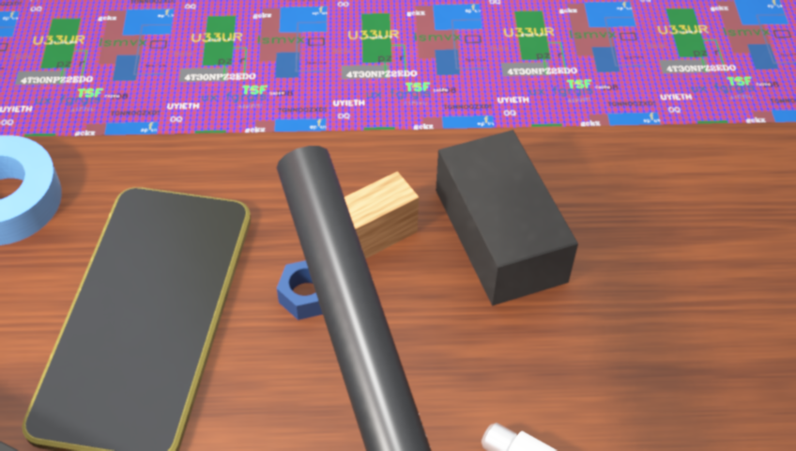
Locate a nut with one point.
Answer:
[293,300]

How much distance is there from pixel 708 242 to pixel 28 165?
0.367m

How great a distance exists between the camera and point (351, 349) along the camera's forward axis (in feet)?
1.226

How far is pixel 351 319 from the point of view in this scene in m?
0.377

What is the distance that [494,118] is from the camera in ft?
5.832

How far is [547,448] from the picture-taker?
473 millimetres

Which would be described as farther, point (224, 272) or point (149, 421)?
point (224, 272)

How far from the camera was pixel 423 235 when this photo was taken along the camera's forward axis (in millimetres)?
564

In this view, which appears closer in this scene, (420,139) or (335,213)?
(335,213)

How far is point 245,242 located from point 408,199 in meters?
0.092

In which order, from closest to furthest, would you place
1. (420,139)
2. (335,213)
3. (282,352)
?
(335,213)
(282,352)
(420,139)

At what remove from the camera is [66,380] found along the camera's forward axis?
500 mm

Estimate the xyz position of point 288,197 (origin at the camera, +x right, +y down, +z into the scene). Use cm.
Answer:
(-4.2, -1.1, 40.6)

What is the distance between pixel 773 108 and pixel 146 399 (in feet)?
5.037

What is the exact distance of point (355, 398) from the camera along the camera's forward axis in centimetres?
37.0

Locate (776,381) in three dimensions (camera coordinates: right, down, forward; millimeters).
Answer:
(185, 76, 512)

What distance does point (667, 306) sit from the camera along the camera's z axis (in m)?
0.538

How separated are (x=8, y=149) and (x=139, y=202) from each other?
79 mm
